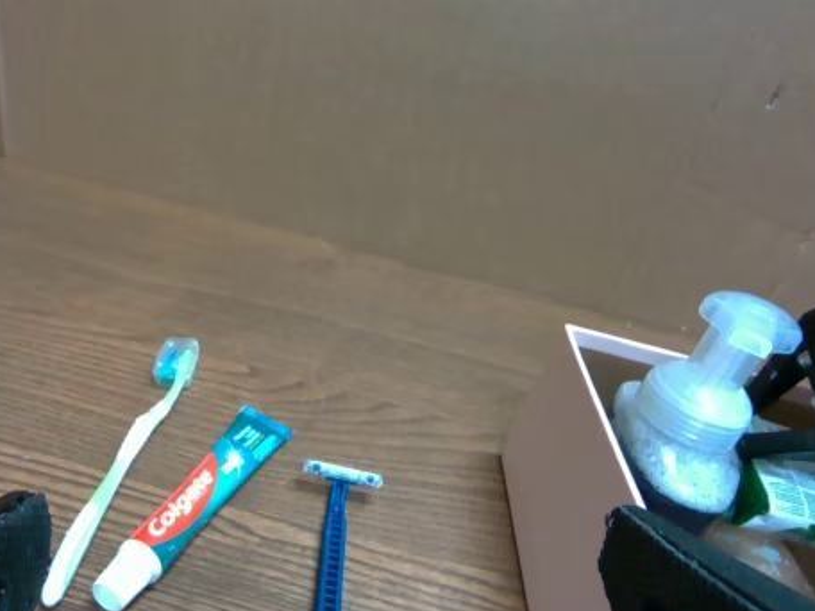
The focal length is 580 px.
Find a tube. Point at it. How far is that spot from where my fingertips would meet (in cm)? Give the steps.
Where the fingertips would meet: pixel (316, 527), depth ≈ 9.5 cm
Tube: pixel (149, 552), depth ≈ 24.7 cm
Ahead = object depth - fingertip depth = 24.7 - 9.5 = 15.2 cm
Right of the fingertips ≈ -7.3 cm
Down from the fingertips ≈ 6.5 cm
Total distance = √(ahead² + right² + down²) = √(15.2² + (-7.3)² + 6.5²) = 18.1 cm
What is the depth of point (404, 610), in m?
0.273
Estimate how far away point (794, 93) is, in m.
0.488
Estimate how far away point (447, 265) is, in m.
0.615
